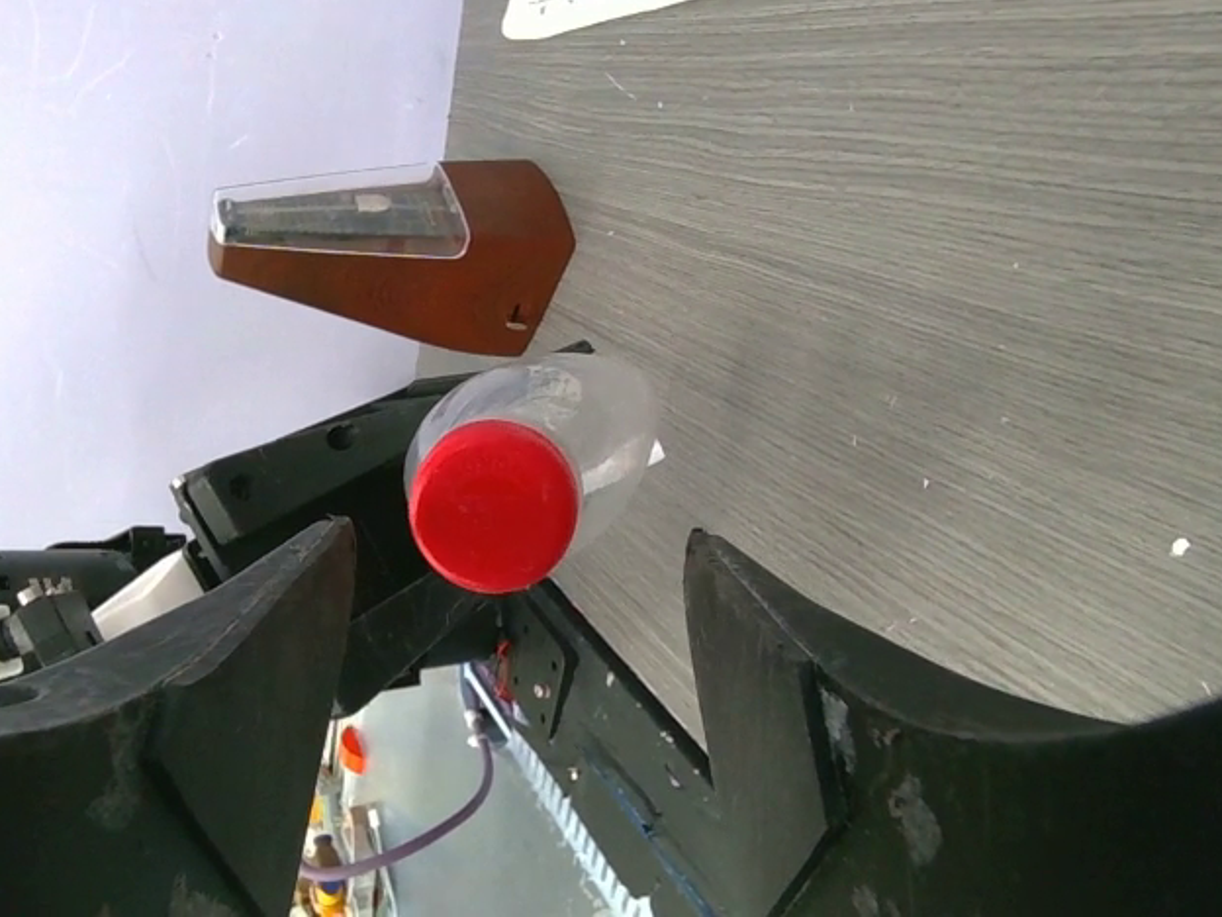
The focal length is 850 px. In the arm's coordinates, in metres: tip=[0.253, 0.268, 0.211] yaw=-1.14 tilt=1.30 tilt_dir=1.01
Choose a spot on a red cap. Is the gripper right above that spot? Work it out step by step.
Red cap: at (492, 506)
Going straight down, the gripper lands at: (1130, 526)
Error right in the image ≈ -0.004 m
Error up in the image ≈ 0.007 m
Image right, in the arm's axes = (cos(yaw), sin(yaw)) = (cos(-1.14), sin(-1.14)) = (0.418, -0.909)
Image up, in the arm's axes = (-sin(yaw), cos(yaw)) = (0.909, 0.418)
Move = error right · image right + error up · image up = -0.004 · (0.418, -0.909) + 0.007 · (0.909, 0.418) = (0.005, 0.007) m
Goal = tip + move = (0.253, 0.268) + (0.005, 0.007) = (0.258, 0.275) m
Length of the move = √(0.005² + 0.007²) = 0.009 m
Lined up (within 0.02 m)? 0.009 < 0.02, so yes
